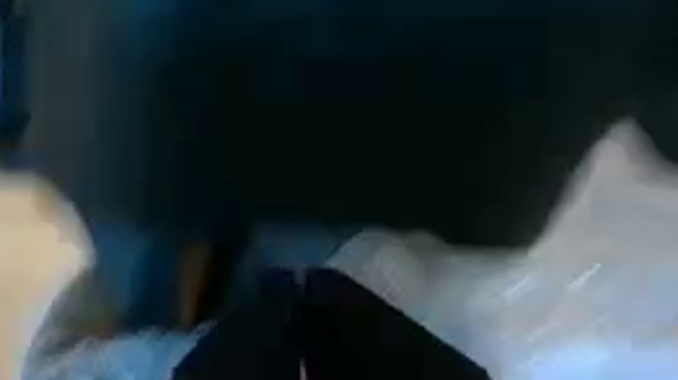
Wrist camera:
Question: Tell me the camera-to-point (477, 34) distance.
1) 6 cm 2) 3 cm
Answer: 1) 6 cm

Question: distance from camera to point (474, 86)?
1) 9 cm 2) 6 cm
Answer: 2) 6 cm

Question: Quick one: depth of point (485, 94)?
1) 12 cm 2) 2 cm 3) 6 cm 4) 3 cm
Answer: 3) 6 cm

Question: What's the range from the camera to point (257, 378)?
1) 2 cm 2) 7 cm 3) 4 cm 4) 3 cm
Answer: 2) 7 cm

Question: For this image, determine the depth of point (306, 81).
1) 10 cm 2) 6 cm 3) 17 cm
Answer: 2) 6 cm

